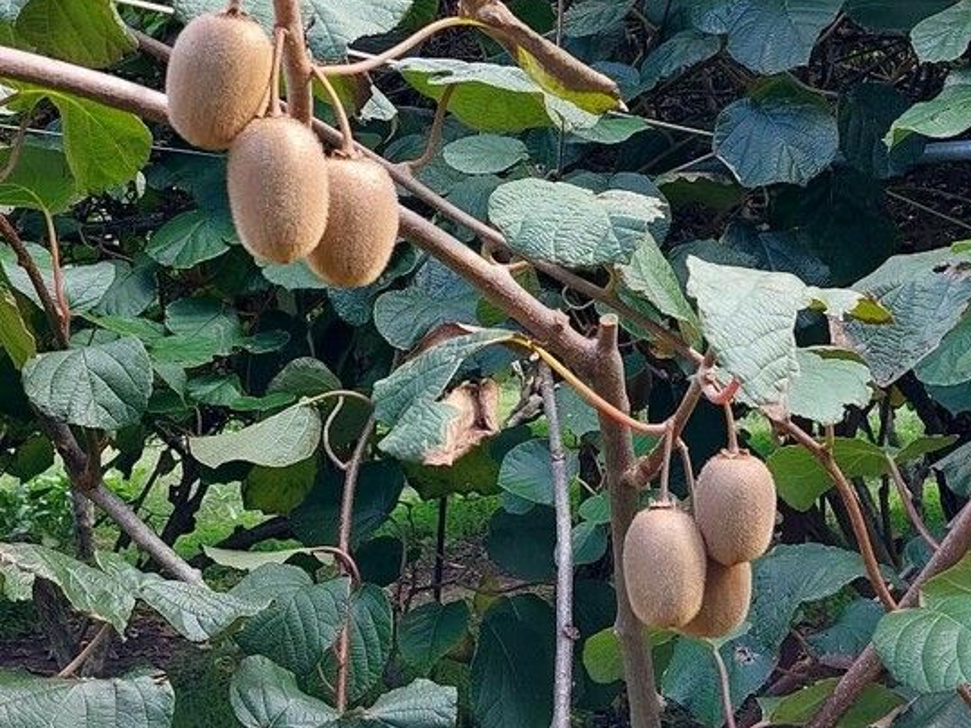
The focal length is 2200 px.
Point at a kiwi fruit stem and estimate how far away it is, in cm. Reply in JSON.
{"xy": [337, 112], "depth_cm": 96.1}
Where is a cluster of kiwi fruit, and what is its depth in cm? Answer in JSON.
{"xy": [278, 157], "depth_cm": 92.5}
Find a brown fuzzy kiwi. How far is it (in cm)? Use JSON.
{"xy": [278, 190], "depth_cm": 92.7}
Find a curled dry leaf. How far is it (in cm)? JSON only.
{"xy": [541, 54], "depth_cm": 111.6}
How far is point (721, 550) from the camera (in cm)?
110.4
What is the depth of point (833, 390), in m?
1.23
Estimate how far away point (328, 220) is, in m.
0.98
